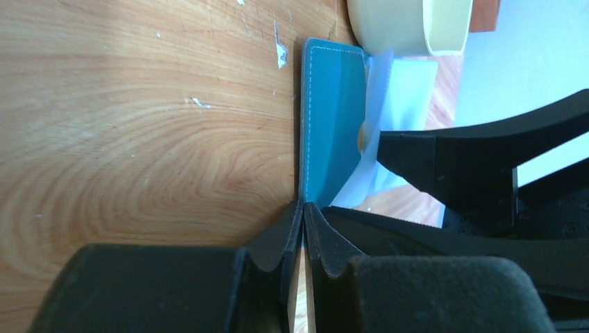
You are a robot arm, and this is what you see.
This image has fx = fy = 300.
Input: is pixel [355, 255] further away than 30mm from cam
Write 1 for yes and 0 for no.
Output: 1
Input: is pixel [260, 46] further away than 60mm from cam
Write 1 for yes and 0 for no.
Output: 1
Input: is pixel [110, 155] further away than 100mm from cam
Write 1 for yes and 0 for no.
Output: 0
Input: is pixel [326, 168] further away than 300mm from cam
Write 1 for yes and 0 for no.
Output: 0
Input: is pixel [521, 204] further away than 300mm from cam
Write 1 for yes and 0 for no.
Output: 0
